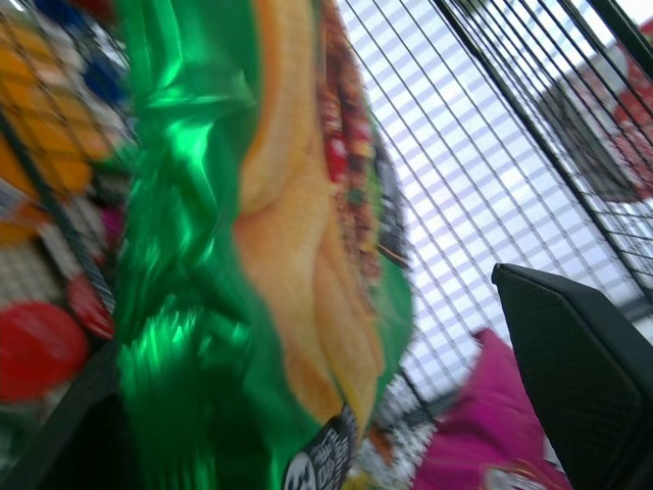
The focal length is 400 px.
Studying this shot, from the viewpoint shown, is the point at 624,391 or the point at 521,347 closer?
the point at 624,391

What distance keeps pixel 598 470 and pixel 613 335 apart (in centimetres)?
2.2

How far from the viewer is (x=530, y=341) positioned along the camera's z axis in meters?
0.09

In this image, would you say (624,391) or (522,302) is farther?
(522,302)

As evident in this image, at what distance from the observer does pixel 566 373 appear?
0.07m

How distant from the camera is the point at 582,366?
0.226 feet

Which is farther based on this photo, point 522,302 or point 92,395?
point 522,302

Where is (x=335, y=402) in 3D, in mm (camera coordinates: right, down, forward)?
(2, 29, 74)

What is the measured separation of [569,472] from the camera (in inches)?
2.84

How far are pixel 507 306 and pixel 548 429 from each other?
29 mm

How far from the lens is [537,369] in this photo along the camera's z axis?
8.3 centimetres

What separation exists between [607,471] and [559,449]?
1.2cm

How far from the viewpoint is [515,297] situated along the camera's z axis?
0.09 m

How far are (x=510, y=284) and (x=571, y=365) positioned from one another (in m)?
0.03

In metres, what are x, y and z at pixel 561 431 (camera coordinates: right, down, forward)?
(0.045, 0.035, 0.074)

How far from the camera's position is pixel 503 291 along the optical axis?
0.10 m

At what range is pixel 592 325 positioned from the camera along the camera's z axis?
0.221ft

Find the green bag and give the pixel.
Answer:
[256,256]
